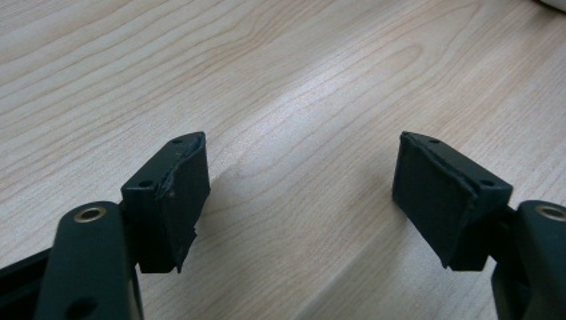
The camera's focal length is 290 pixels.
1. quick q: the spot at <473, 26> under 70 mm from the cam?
No
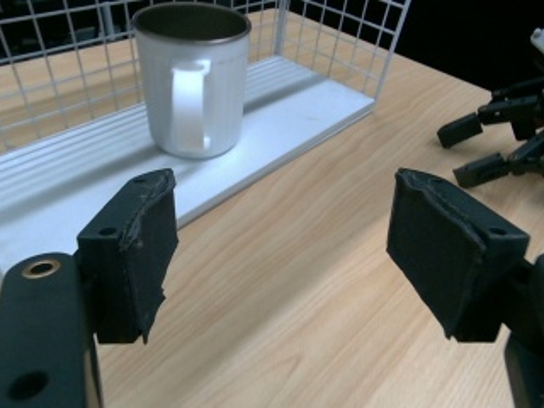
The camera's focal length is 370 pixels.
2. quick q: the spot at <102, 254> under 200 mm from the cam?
Yes
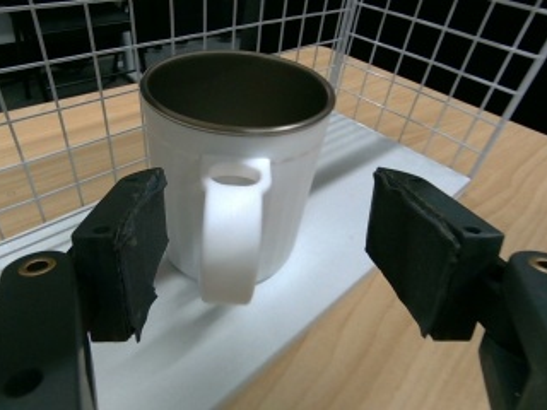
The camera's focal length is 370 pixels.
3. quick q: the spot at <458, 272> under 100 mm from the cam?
Yes
